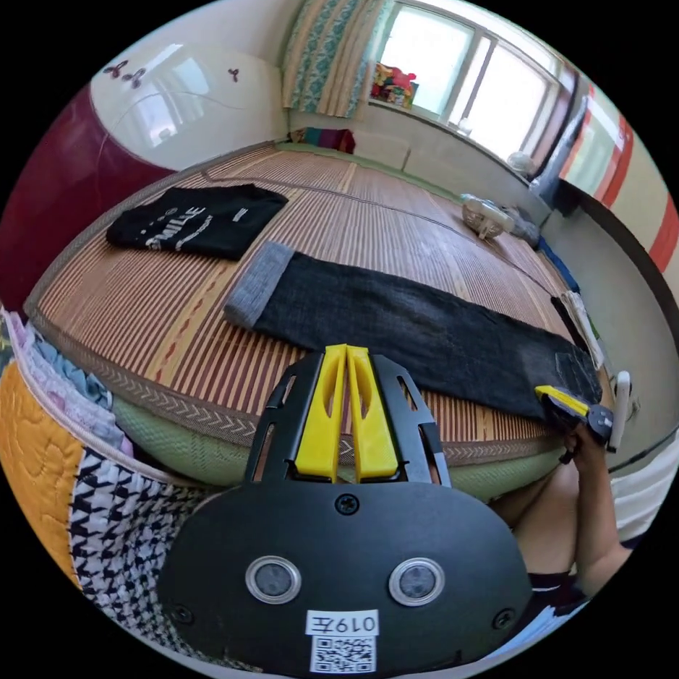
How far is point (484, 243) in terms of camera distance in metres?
1.03

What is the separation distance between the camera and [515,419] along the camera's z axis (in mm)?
390

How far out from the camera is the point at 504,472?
13.09 inches

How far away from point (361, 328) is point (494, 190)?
2804 mm

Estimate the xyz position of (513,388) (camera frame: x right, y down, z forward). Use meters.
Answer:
(0.464, 0.127, 0.413)

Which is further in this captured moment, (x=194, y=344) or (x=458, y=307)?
(x=458, y=307)

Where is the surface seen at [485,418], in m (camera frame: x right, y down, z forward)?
(0.339, 0.181, 0.379)

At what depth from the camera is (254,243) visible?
501 millimetres

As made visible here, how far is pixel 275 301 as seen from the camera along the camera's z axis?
371mm

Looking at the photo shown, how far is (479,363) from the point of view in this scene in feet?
1.39

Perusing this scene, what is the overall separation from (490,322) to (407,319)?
30.8 cm

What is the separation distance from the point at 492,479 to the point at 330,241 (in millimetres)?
765

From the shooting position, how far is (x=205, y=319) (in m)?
0.34

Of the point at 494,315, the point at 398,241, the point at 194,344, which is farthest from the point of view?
the point at 398,241

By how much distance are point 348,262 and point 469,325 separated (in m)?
0.36

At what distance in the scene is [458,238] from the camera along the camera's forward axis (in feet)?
2.81

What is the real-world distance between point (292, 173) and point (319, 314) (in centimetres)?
107.4

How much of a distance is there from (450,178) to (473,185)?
0.31m

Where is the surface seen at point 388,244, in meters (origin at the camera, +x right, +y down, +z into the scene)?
(0.160, -0.313, 0.616)

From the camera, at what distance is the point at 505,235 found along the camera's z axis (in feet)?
4.67

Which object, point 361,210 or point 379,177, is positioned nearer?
point 361,210

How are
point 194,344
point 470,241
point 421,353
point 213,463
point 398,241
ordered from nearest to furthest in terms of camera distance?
point 213,463, point 194,344, point 421,353, point 398,241, point 470,241

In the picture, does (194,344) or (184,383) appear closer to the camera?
(184,383)
